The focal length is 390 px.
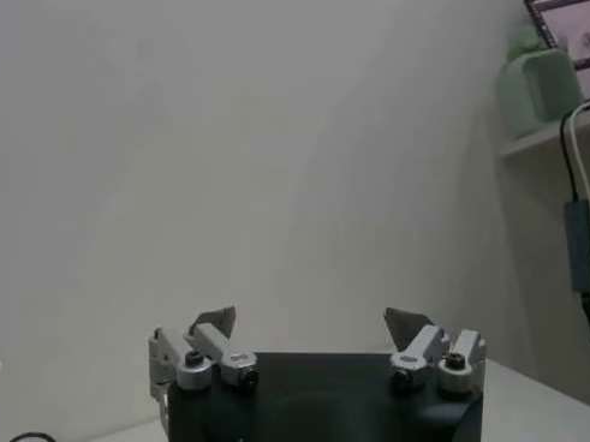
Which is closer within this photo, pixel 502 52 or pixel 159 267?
pixel 159 267

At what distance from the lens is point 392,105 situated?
70.7cm

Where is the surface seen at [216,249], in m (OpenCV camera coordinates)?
(-0.131, 0.047, 0.658)

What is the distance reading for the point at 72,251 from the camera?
633mm

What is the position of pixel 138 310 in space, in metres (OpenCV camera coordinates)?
(-0.255, 0.146, 0.638)

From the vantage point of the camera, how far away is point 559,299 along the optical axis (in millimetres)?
724

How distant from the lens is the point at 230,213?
0.663m

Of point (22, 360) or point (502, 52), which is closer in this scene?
point (22, 360)

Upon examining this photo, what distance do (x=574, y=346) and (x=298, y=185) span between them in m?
0.591

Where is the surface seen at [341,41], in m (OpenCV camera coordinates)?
(0.084, -0.321, 0.704)

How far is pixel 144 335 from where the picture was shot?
63.6cm

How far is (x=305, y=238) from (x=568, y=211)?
384 mm

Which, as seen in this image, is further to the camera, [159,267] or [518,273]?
[518,273]

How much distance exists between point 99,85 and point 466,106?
649mm

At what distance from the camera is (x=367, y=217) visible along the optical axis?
689 mm

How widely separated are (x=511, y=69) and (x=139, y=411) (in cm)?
82.5

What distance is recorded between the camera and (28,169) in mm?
633

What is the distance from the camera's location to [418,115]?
28.02 inches

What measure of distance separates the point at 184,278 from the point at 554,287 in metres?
0.668

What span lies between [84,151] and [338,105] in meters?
0.436

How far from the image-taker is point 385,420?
12.3 cm
